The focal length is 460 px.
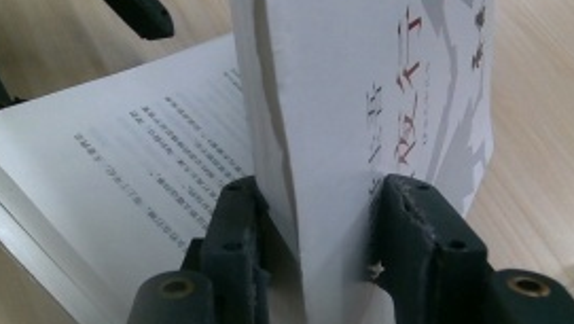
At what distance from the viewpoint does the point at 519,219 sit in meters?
0.286

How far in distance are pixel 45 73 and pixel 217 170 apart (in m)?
0.117

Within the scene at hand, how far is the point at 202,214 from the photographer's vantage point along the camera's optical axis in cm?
20.1

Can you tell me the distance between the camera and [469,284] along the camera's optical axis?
75 millimetres

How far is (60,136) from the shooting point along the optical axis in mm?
189

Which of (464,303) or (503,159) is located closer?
(464,303)

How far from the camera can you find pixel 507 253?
27.3cm

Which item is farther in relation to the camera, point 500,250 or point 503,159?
point 503,159

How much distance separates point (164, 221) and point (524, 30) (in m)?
0.319

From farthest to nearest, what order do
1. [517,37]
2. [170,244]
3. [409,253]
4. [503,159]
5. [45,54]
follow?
[517,37] → [503,159] → [45,54] → [170,244] → [409,253]

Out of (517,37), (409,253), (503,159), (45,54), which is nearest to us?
(409,253)

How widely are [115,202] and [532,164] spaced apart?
0.265 meters

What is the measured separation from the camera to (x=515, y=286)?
0.224 ft

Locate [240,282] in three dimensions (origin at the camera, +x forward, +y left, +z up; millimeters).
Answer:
(73, 7, -19)

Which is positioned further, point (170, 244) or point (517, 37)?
point (517, 37)

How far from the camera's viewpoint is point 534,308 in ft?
0.206

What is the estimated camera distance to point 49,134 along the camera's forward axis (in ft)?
0.614

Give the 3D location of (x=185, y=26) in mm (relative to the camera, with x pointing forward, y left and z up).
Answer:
(286, 62, 83)

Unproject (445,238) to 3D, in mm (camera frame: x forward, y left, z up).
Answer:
(77, -27, -13)

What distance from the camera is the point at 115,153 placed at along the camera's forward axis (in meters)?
0.197

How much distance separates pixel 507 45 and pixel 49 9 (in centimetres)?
31.4

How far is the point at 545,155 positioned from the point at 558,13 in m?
0.145

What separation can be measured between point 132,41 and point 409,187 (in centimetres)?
22.3
